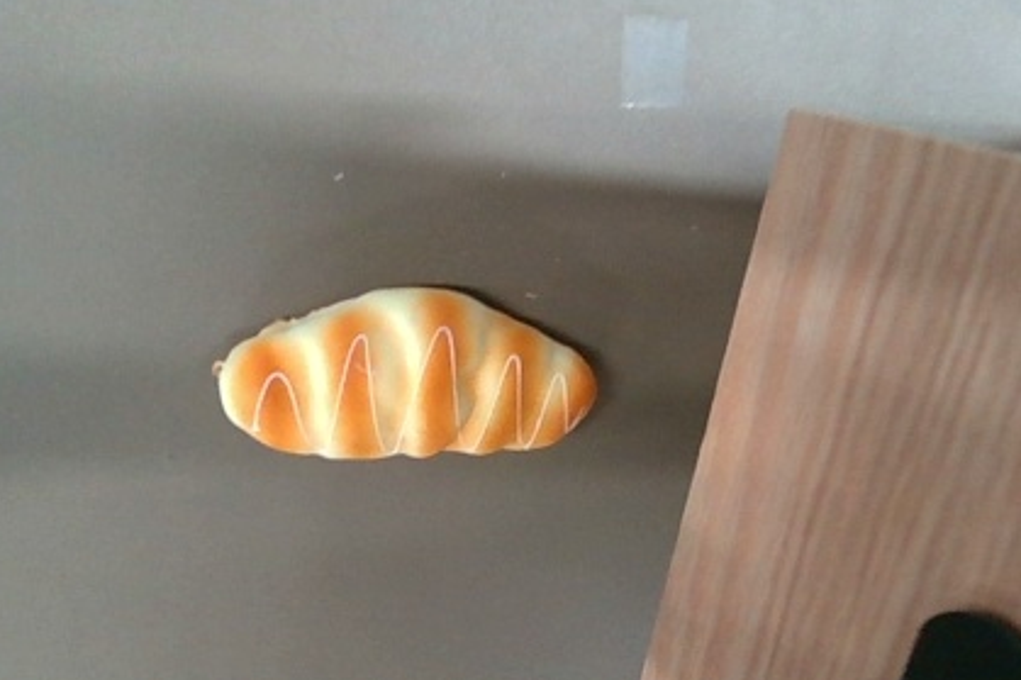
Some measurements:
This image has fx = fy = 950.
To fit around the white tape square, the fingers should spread 2.5cm.
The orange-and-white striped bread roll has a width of 5.9cm.
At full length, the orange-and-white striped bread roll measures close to 13.4cm.
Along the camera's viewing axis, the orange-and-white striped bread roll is 32.3cm out.
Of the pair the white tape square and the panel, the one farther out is the white tape square.
